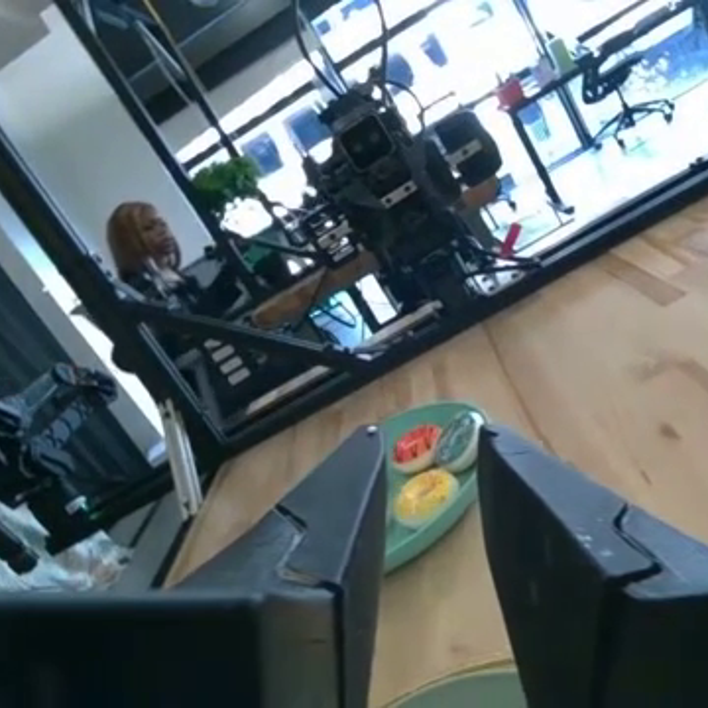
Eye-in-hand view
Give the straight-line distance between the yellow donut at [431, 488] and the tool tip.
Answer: 35.1cm.
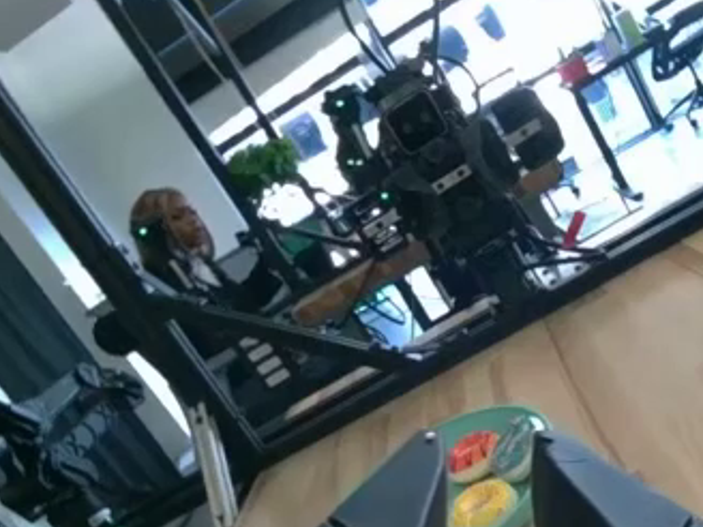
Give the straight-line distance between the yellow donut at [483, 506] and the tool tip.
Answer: 34.8cm.
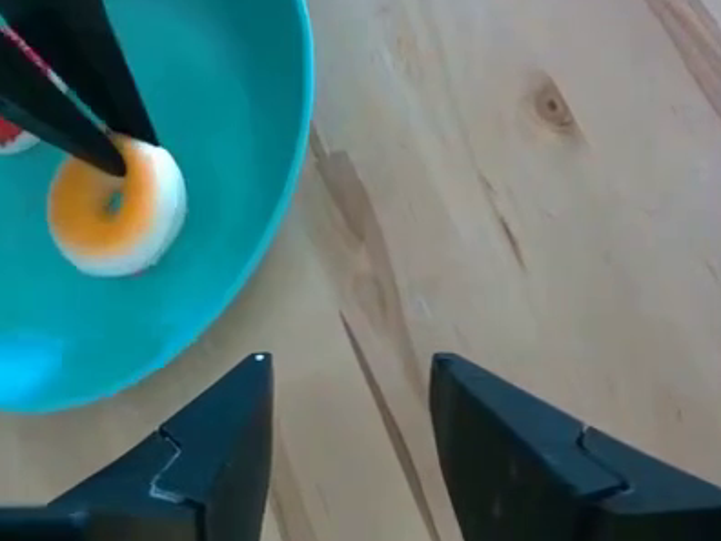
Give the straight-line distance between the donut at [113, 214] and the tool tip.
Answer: 10.7cm.
